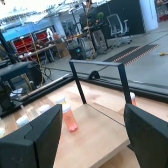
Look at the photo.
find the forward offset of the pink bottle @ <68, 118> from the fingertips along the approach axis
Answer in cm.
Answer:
20.4 centimetres
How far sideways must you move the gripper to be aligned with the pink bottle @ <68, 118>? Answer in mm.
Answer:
37 millimetres left
